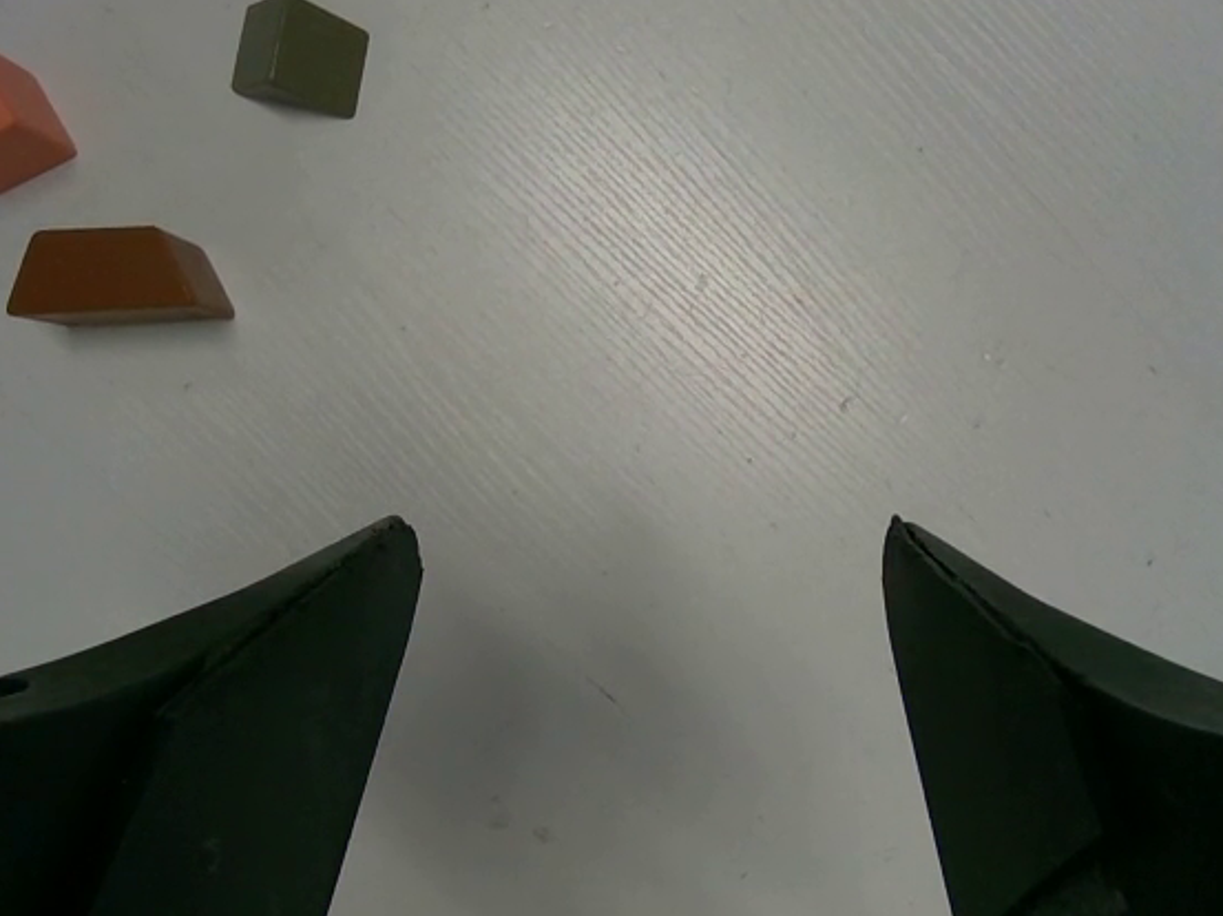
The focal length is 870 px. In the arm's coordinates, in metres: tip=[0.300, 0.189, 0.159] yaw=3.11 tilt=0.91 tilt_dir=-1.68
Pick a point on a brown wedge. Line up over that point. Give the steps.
Brown wedge: at (118, 277)
Going straight down, the gripper lands at: (628, 497)
Error right in the image ~ -0.150 m
Error up in the image ~ 0.065 m
Image right, in the arm's axes = (cos(yaw), sin(yaw)) = (cos(3.11), sin(3.11)) = (-1.000, 0.032)
Image up, in the arm's axes = (-sin(yaw), cos(yaw)) = (-0.032, -1.000)
Move = error right * image right + error up * image up = -0.150 * (-1.000, 0.032) + 0.065 * (-0.032, -1.000) = (0.148, -0.070) m
New position = tip + move = (0.300, 0.189) + (0.148, -0.070) = (0.448, 0.119) m
Distance to move = sqrt(0.148**2 + (-0.070)**2) = 0.164 m
Lined up to begin with (within 0.02 m)? 0.164 >= 0.02, so no
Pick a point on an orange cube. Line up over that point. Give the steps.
Orange cube: at (12, 120)
Going straight down, the gripper lands at: (628, 497)
Error right in the image ~ -0.181 m
Error up in the image ~ 0.110 m
Image right, in the arm's axes = (cos(yaw), sin(yaw)) = (cos(3.11), sin(3.11)) = (-1.000, 0.032)
Image up, in the arm's axes = (-sin(yaw), cos(yaw)) = (-0.032, -1.000)
Move = error right * image right + error up * image up = -0.181 * (-1.000, 0.032) + 0.110 * (-0.032, -1.000) = (0.177, -0.116) m
New position = tip + move = (0.300, 0.189) + (0.177, -0.116) = (0.477, 0.073) m
Distance to move = sqrt(0.177**2 + (-0.116)**2) = 0.212 m
Lined up to begin with (within 0.02 m)? 0.212 >= 0.02, so no
